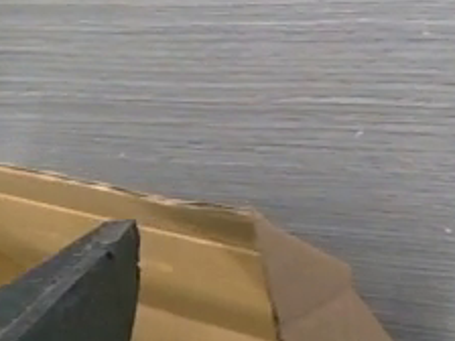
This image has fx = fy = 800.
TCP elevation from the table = 15.3 centimeters
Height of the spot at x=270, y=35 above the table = 0.0 centimeters
